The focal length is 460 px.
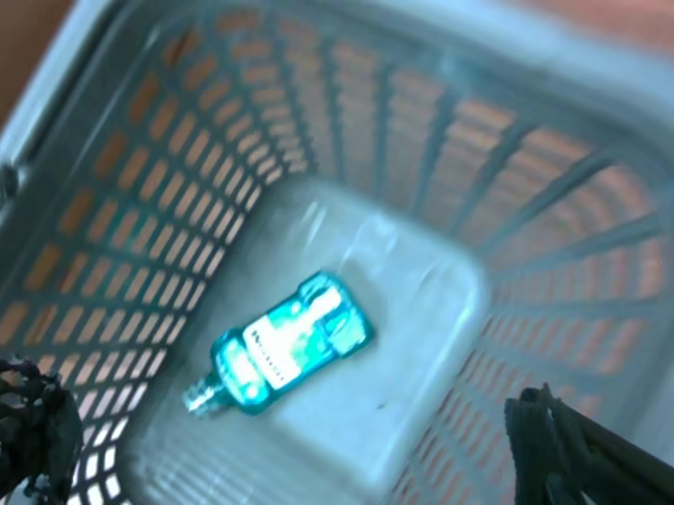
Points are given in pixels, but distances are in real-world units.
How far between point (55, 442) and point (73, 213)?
0.181m

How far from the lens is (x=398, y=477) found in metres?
0.387

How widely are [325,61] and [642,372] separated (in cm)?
19.2

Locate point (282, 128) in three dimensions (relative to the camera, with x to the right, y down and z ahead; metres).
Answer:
(-0.041, -0.093, 0.338)

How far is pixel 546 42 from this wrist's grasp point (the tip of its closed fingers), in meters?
0.152

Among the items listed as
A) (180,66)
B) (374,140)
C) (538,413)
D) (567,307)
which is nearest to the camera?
(538,413)

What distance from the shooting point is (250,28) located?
0.227 meters

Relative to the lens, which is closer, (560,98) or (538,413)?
(538,413)

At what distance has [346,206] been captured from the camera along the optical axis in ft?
1.419

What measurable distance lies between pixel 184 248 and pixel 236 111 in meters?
0.121

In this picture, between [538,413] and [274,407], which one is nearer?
[538,413]

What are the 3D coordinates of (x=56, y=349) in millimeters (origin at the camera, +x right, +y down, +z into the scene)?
(-176, 61, 271)

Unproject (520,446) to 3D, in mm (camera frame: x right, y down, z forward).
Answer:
(37, 39, 94)

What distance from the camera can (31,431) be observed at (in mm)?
74

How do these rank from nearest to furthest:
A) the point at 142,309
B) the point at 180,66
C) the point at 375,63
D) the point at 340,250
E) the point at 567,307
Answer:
the point at 375,63 → the point at 180,66 → the point at 567,307 → the point at 142,309 → the point at 340,250

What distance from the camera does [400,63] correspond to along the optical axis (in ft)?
0.672

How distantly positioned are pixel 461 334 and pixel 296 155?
0.682 ft

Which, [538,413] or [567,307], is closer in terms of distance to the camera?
[538,413]

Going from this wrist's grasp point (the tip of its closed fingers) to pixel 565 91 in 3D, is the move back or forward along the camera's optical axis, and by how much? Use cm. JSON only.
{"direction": "forward", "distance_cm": 7.5}

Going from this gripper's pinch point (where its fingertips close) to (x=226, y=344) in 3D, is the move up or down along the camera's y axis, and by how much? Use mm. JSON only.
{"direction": "down", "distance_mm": 46}

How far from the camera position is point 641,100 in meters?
0.160

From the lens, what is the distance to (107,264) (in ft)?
0.908

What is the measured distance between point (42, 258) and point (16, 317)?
3.5cm

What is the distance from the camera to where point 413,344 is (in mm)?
406

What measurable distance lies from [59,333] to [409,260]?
0.283 metres

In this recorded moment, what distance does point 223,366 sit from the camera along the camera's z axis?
38.5 centimetres

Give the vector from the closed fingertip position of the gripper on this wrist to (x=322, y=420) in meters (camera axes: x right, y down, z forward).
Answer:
(-0.005, 0.116, 0.311)
